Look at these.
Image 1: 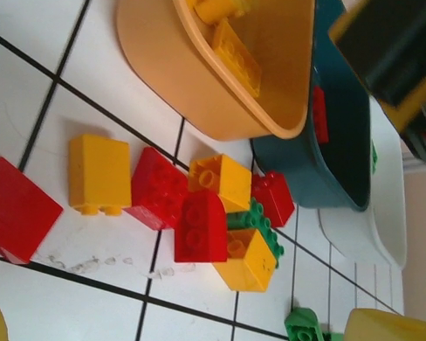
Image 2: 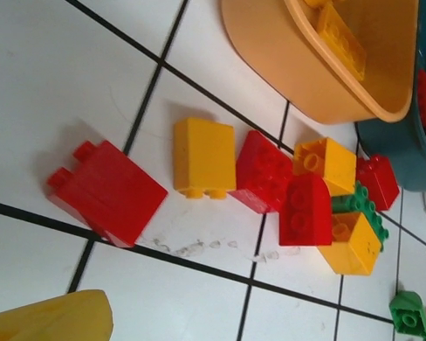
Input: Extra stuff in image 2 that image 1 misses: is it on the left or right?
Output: left
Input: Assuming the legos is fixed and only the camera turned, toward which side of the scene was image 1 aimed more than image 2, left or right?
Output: right
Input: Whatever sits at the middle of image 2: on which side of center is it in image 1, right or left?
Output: left
